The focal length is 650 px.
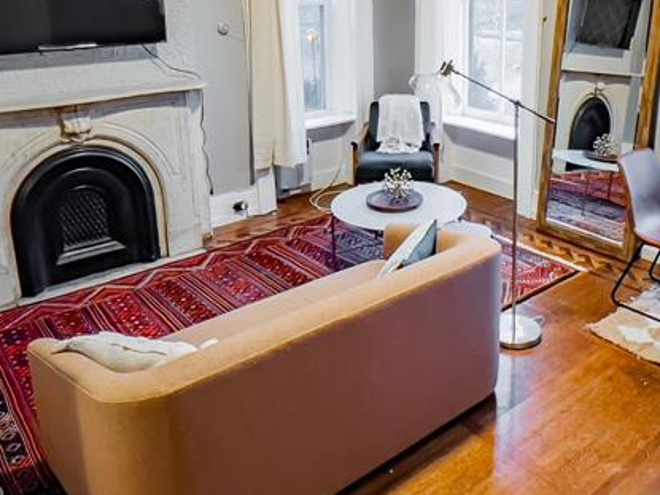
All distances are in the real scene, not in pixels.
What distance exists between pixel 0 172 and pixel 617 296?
10.4 feet

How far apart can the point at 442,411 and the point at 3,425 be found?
1.64 metres

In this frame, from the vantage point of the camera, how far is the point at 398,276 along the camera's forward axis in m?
2.08

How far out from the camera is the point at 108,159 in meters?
3.69

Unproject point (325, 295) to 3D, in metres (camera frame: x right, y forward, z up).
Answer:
(0.00, 2.50, -0.15)

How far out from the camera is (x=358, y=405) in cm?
209

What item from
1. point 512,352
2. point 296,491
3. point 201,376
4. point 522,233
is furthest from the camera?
point 522,233

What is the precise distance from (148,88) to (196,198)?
0.74 meters

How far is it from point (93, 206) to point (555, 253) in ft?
8.78

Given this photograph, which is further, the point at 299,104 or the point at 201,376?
the point at 299,104

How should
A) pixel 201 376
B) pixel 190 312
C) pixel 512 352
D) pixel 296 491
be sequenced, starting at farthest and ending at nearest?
pixel 190 312 → pixel 512 352 → pixel 296 491 → pixel 201 376

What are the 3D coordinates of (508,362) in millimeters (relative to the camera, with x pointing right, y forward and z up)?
(793, 2855, -471)

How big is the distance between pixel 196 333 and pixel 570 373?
153 centimetres

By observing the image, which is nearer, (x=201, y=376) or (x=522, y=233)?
(x=201, y=376)

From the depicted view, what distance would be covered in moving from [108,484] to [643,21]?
10.6 feet

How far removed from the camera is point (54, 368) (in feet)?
6.31

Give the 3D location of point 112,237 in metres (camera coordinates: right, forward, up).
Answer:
(-1.21, 3.94, 0.10)

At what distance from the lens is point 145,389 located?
1704mm

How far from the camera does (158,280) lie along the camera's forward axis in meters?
3.77

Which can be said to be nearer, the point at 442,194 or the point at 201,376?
the point at 201,376

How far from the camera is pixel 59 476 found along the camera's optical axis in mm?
2333

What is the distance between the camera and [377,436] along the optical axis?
2.21 meters

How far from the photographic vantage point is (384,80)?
498cm
